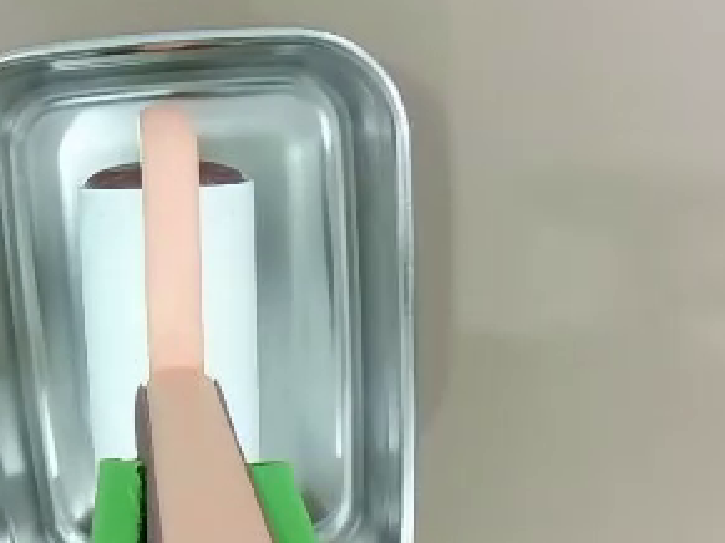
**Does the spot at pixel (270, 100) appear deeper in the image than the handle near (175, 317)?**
Yes.

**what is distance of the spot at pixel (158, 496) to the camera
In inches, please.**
5 in.

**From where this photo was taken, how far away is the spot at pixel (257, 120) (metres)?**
0.28 m.

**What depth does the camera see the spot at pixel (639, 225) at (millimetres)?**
311 mm.

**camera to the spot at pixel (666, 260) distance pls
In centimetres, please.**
32 cm.

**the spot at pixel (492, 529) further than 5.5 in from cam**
Yes.

